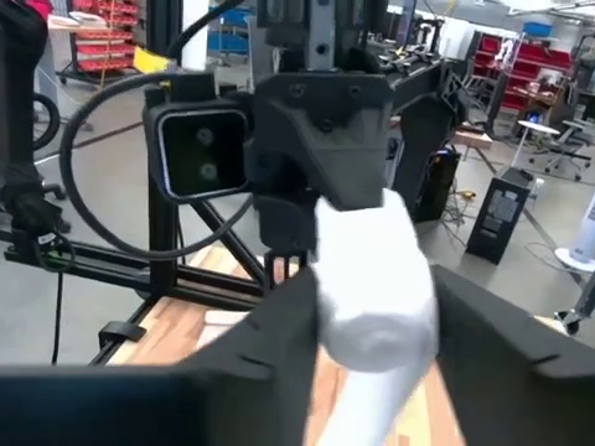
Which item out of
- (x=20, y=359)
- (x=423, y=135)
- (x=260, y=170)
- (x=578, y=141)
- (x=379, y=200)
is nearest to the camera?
(x=379, y=200)

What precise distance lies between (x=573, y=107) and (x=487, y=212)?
2994mm

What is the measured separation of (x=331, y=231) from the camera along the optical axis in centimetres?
11.9

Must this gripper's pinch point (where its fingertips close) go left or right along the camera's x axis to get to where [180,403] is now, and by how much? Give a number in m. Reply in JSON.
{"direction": "left", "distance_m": 0.031}

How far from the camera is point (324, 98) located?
167 millimetres

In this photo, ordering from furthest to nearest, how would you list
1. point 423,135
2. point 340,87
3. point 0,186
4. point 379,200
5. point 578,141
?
1. point 578,141
2. point 0,186
3. point 423,135
4. point 340,87
5. point 379,200

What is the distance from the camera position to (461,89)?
1.569ft

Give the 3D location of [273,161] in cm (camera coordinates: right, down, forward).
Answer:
(-1.0, -2.8, 18.3)

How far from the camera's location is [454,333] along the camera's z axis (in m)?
0.084

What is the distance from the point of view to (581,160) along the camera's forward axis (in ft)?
14.880

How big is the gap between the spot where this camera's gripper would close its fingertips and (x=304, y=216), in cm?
7.3

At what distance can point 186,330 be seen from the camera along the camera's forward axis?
2.095 feet

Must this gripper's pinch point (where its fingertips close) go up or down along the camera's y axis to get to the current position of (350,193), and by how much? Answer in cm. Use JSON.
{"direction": "up", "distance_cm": 2.7}

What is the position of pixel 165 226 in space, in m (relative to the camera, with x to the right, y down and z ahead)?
(-0.204, 0.005, 0.648)

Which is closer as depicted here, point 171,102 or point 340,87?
point 340,87

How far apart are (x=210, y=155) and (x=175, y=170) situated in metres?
0.018

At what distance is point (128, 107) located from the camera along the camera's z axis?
3957mm

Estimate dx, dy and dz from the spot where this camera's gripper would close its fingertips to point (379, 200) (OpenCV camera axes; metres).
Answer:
(0.006, -0.025, 0.022)

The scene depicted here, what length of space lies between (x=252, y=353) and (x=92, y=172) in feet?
9.603

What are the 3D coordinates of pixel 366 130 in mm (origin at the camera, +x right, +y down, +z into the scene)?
(28, -37, 157)

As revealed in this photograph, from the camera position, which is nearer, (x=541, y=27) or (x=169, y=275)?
(x=169, y=275)

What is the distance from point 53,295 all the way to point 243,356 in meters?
1.870

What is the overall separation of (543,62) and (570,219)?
238.7cm

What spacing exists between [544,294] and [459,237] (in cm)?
64.9

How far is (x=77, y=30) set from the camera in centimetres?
303.2

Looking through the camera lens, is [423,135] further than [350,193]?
Yes

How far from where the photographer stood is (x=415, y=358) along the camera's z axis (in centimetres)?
9.4
